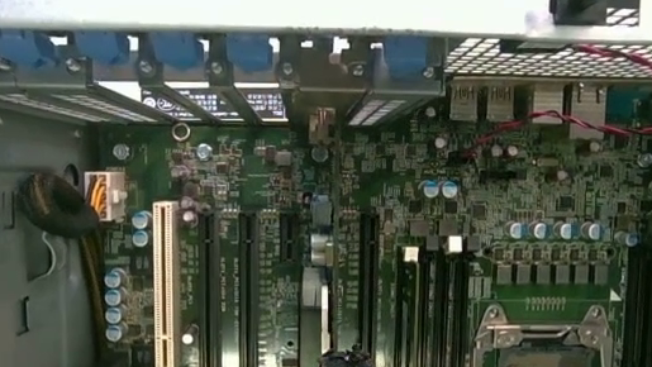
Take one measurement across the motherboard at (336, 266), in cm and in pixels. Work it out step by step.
Actual size ≈ 27.4 cm
Opposite edges: (106, 263), (628, 272)
Apparent size = √((628 − 106)² + (272 − 263)²) = 522 px
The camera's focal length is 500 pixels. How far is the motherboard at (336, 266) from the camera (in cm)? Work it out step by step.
Distance = focal length × actual size / apparent size = 500 × 27.4 / 522 = 26.2 cm
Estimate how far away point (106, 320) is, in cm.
25.4
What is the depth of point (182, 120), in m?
0.245
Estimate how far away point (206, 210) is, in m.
0.253
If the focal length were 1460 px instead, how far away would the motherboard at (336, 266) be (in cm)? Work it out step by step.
Distance = focal length × actual size / apparent size = 1460 × 27.4 / 522 = 76.6 cm
